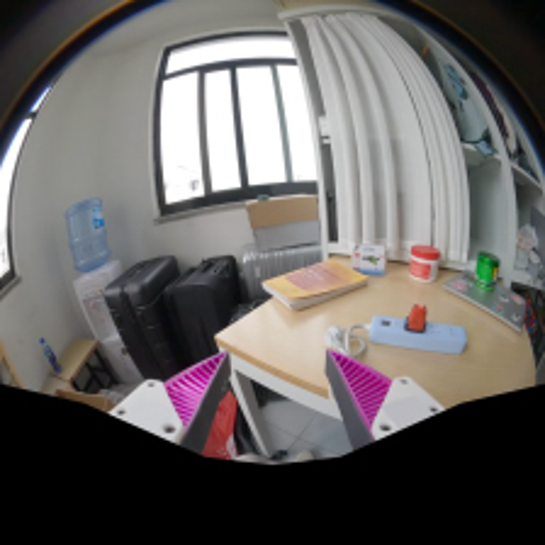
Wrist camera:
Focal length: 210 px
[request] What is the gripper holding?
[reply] The gripper isn't holding anything; its jaws are open and empty.
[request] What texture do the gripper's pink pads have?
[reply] The pink pads have a ribbed texture of parallel ridges.
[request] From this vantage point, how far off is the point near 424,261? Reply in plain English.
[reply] 47.3 cm.
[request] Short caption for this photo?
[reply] Gripper facing a cluttered wooden desk
